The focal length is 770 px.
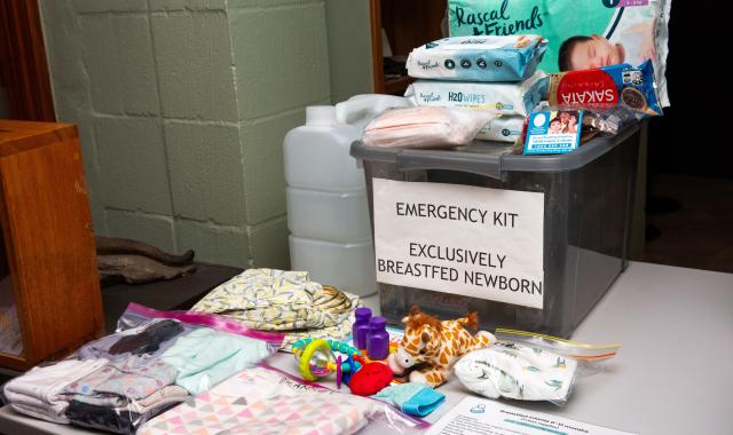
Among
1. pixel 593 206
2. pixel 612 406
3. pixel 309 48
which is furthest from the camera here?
pixel 309 48

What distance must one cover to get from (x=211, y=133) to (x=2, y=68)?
61 centimetres

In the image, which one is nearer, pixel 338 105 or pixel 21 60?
pixel 338 105

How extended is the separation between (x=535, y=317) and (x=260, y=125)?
815 millimetres

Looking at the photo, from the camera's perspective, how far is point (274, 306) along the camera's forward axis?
54.7 inches

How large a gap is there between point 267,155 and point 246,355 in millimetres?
657

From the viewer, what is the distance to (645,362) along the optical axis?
1218 mm

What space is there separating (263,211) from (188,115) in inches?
11.3

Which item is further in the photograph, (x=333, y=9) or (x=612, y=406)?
(x=333, y=9)

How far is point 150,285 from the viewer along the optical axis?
65.2 inches

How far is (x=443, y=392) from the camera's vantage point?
118cm

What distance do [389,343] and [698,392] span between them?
478 mm

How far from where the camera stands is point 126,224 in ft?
6.54

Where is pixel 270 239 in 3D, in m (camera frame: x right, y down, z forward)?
(-0.23, 0.05, 1.85)

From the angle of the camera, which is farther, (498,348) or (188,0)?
(188,0)

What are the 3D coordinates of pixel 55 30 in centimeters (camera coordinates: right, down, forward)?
(-79, -47, 194)

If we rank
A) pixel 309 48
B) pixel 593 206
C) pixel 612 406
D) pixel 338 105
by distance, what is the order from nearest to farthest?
pixel 612 406 → pixel 593 206 → pixel 338 105 → pixel 309 48

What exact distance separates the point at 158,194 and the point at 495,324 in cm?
98

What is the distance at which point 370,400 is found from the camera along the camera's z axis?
1.11 meters

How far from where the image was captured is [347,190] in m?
1.54

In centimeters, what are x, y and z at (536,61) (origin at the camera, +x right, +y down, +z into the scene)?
(30, -28, 137)

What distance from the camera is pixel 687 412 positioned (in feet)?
3.51

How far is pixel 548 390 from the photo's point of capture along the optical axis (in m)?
1.09
